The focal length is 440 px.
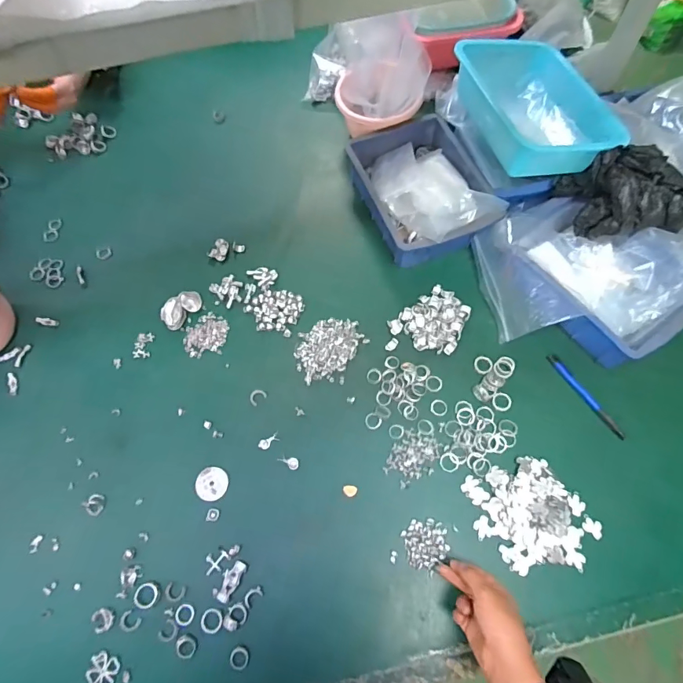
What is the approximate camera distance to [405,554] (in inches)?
21.15

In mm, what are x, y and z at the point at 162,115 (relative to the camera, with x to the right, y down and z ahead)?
(-350, -442, 856)

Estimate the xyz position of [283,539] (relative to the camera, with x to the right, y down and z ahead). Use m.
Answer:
(-0.073, 0.250, 0.551)

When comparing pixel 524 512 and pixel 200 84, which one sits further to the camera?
pixel 200 84

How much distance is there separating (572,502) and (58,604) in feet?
2.11

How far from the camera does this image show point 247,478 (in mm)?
584

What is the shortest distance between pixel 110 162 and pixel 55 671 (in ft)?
2.62

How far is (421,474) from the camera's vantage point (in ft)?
1.87

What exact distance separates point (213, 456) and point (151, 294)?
29.0 cm

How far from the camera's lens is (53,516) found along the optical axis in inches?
22.51

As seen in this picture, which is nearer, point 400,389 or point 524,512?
point 524,512

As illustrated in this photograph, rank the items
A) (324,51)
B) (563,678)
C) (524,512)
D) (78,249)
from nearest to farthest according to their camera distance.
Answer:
(563,678)
(524,512)
(78,249)
(324,51)

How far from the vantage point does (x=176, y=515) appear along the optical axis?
570 mm

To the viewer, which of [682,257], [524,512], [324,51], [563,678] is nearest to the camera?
[563,678]

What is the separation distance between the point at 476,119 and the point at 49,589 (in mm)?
889

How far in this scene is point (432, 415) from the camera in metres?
0.60

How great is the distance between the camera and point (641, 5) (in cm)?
63.4

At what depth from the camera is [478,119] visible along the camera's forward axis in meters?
0.69

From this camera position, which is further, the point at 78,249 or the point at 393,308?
the point at 78,249

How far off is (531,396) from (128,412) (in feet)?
1.88

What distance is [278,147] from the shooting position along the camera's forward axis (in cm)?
83.5

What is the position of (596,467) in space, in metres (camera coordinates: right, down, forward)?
(0.331, 0.164, 0.568)

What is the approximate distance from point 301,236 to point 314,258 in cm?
5.1
